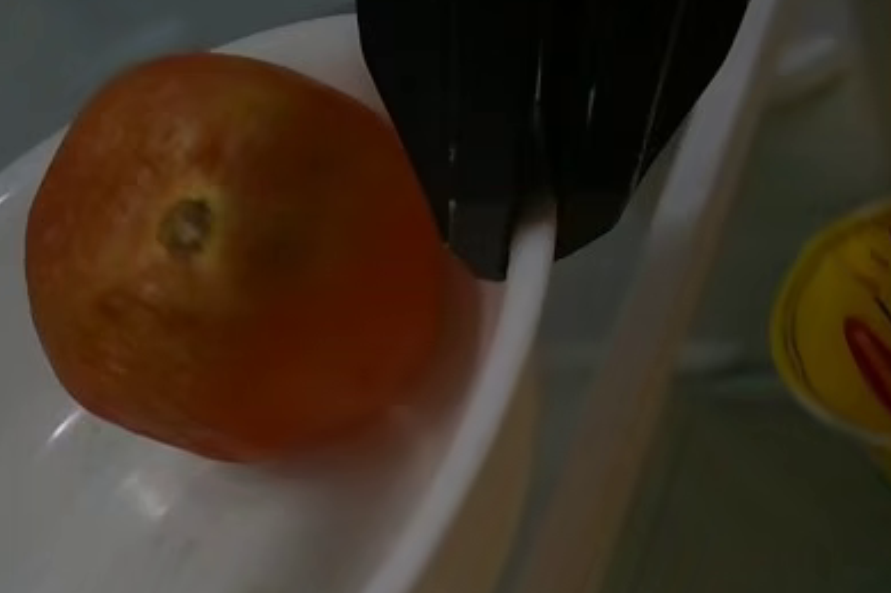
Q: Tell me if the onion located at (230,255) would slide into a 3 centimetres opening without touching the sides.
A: No
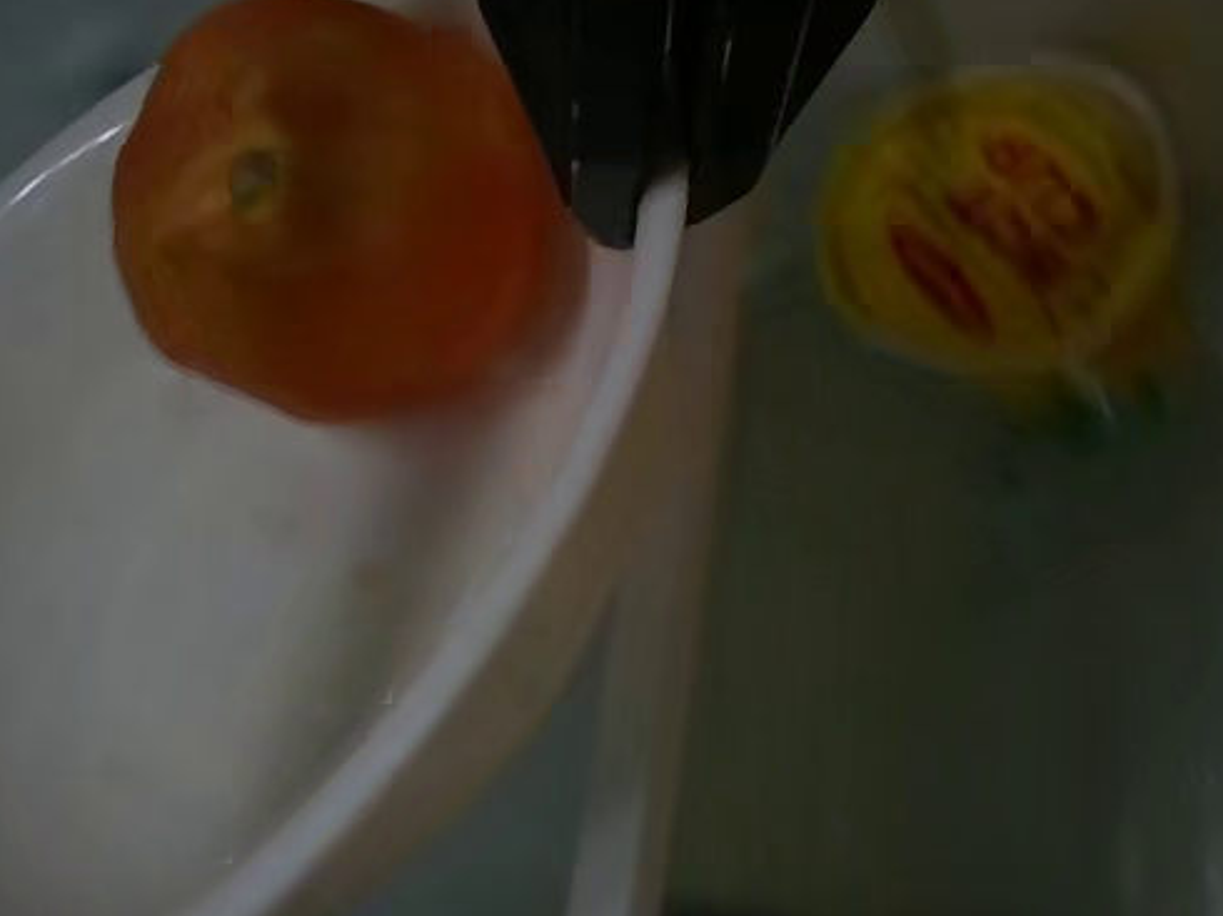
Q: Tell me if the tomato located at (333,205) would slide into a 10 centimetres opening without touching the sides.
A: Yes
